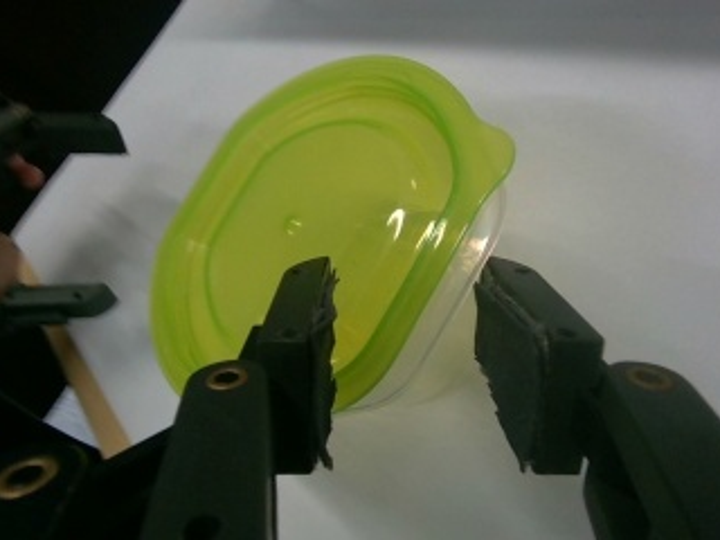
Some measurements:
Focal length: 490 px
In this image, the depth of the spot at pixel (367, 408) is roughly 16.5 cm.
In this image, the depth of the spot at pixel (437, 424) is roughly 15.1 cm.
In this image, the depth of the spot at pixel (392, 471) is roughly 15.3 cm.
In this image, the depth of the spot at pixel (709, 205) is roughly 13.3 cm.
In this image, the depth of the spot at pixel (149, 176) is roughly 31.9 cm.
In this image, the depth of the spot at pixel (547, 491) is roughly 12.8 cm.
